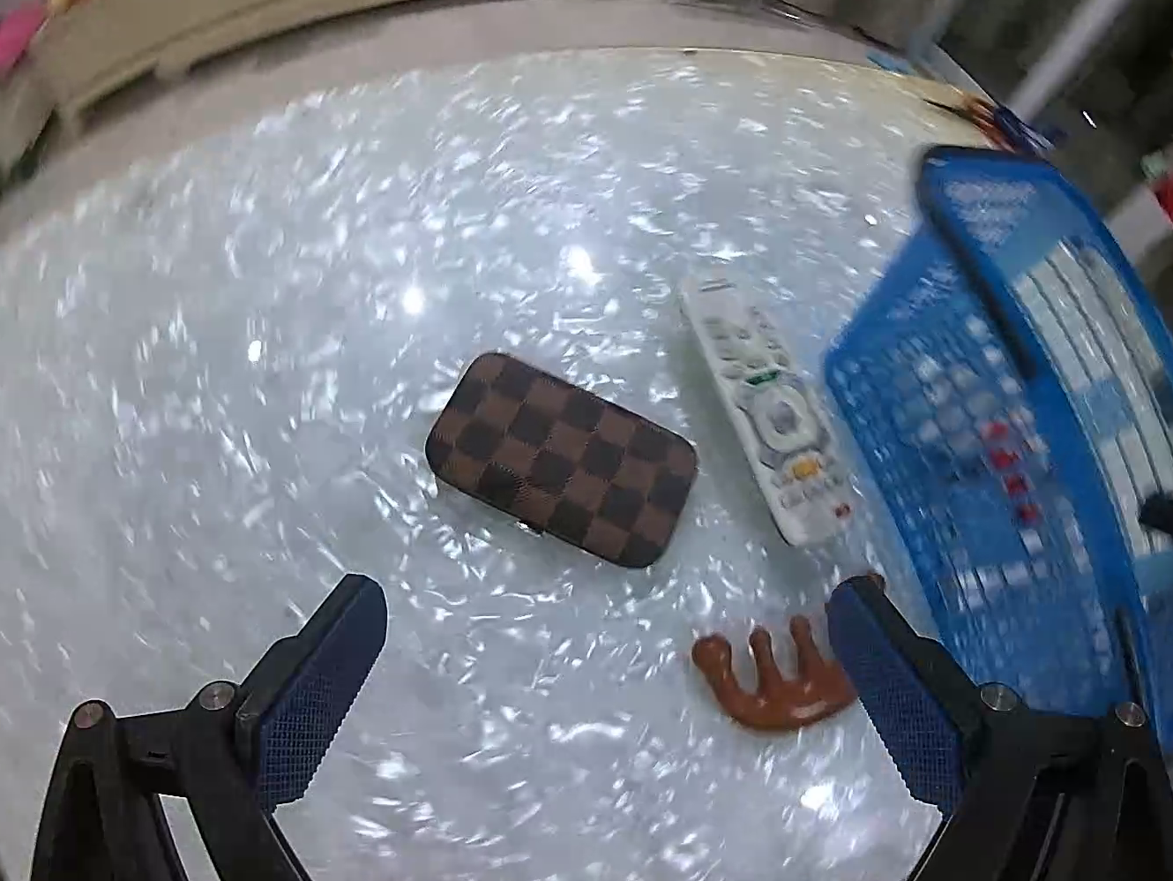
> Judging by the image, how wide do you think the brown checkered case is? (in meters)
0.065 m
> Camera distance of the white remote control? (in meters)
0.247 m
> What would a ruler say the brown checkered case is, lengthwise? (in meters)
0.111 m
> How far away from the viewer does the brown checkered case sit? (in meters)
0.226 m
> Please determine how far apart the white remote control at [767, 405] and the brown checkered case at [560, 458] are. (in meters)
0.099 m
